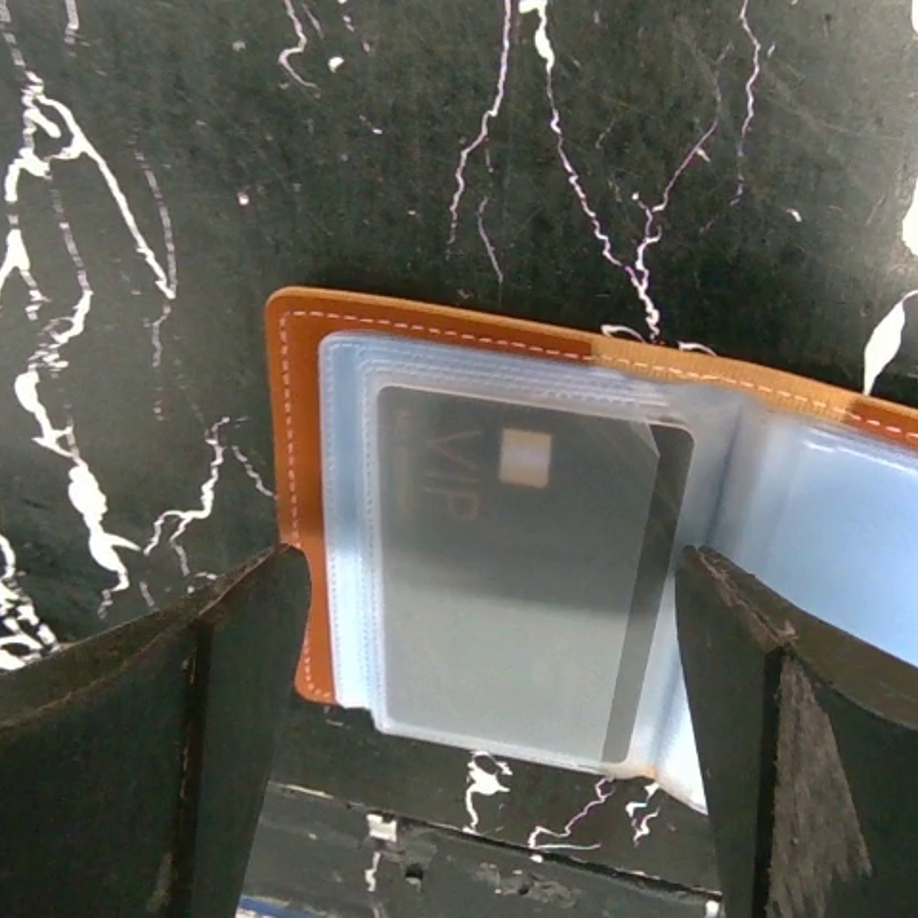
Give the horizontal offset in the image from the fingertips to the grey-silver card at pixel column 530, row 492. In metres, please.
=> right 0.008
